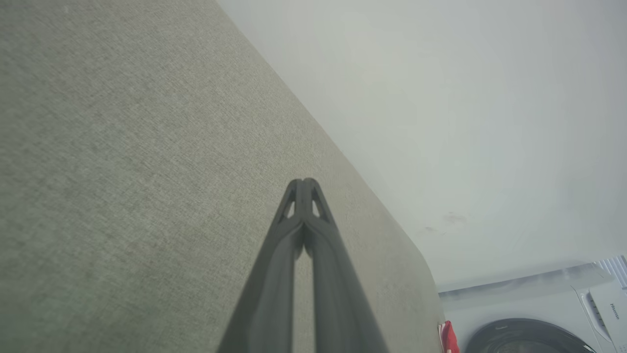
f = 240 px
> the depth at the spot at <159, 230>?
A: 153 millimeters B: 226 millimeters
A
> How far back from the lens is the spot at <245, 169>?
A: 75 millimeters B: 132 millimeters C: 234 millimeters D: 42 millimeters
C
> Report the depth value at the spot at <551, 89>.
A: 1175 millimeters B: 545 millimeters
B
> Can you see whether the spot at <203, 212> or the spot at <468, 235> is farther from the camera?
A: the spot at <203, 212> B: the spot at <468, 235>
B
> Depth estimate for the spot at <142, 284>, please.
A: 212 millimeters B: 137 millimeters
B
